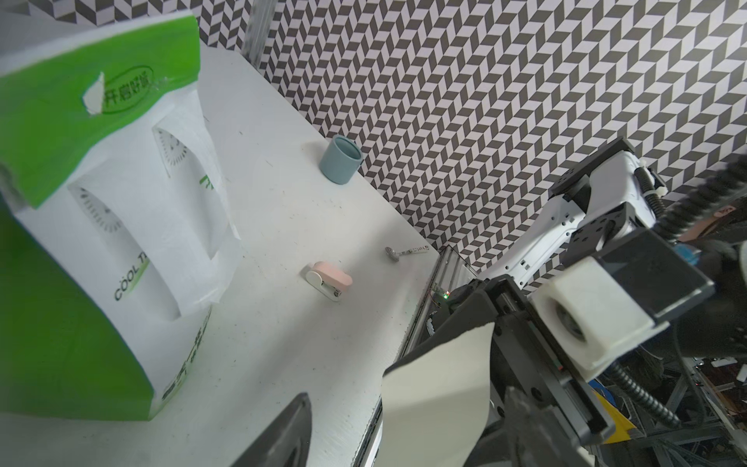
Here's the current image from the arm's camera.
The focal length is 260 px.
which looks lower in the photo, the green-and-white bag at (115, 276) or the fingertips The fingertips.
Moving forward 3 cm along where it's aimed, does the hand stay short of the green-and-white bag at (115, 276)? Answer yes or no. Yes.
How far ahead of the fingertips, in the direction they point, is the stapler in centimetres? 27.5 cm.
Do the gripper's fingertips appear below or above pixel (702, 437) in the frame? Above.
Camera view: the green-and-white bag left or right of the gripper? Left.
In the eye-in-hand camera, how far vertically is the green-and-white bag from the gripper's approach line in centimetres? Up 1.9 cm.
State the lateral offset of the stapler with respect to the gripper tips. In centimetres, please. Left 10.0 cm.
